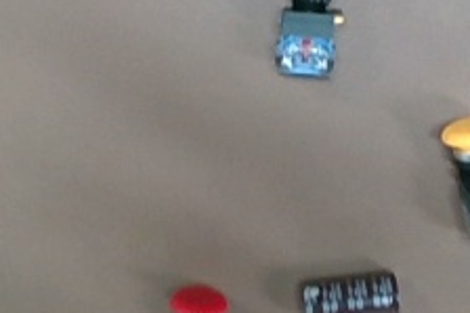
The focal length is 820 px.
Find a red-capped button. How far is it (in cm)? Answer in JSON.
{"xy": [196, 303], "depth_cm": 53.0}
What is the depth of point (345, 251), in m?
0.540
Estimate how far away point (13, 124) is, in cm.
54.7
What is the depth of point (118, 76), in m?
0.538
